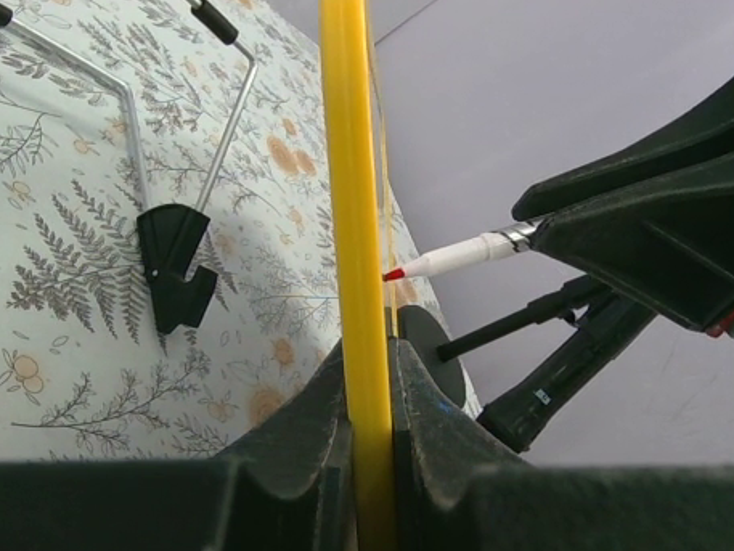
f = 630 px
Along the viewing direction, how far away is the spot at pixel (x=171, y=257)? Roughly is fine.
13 in
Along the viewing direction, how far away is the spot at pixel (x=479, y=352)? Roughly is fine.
30 in
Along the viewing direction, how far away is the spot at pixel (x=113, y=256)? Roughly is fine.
13 in
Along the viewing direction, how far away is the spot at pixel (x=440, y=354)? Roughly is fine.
24 in
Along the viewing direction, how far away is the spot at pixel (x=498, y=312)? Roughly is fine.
30 in
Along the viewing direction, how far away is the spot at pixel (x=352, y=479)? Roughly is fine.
4 in
